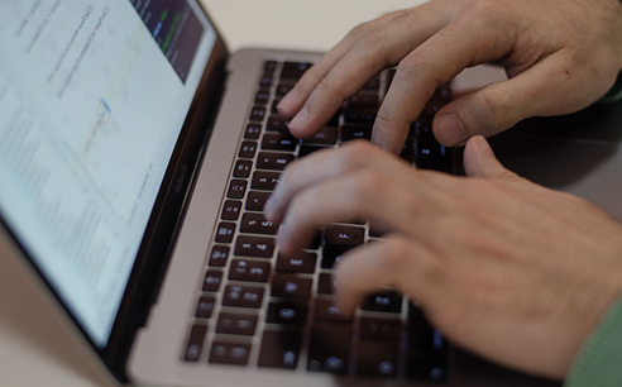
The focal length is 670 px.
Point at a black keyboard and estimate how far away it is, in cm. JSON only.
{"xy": [301, 283], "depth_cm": 51.0}
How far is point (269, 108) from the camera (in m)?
0.661
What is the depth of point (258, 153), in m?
0.614
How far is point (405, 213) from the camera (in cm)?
44.1
